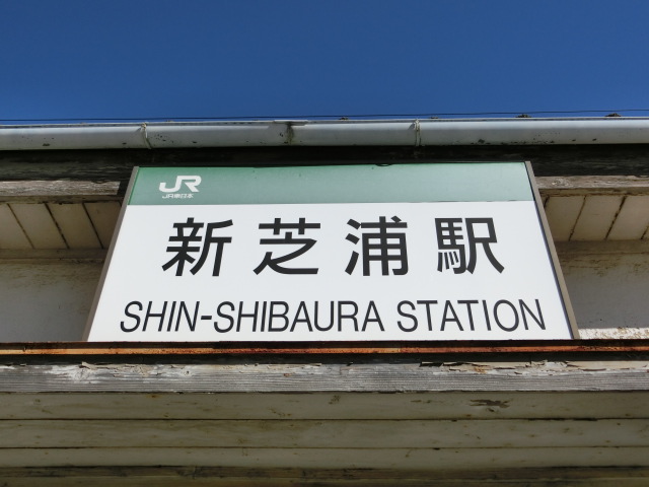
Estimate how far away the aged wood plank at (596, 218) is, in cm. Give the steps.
Edges: (571, 240), (622, 196)
True size ≈ 30.4 cm
Size in the image = √((622 - 571)² + (240 - 196)²) = 67 px
Focal length ≈ 640 px
Depth = focal length × true size / size in the image = 640 × 30.4 / 67 = 290.4 cm
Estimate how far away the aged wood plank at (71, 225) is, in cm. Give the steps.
Edges: (48, 204), (100, 247)
True size ≈ 31.7 cm
Size in the image = √((100 - 48)² + (247 - 204)²) = 67 px
Depth = focal length × true size / size in the image = 640 × 31.7 / 67 = 302.8 cm
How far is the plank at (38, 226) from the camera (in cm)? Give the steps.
Edges: (9, 204), (65, 247)
True size ≈ 33.2 cm
Size in the image = √((65 - 9)² + (247 - 204)²) = 71 px
Depth = focal length × true size / size in the image = 640 × 33.2 / 71 = 299.3 cm
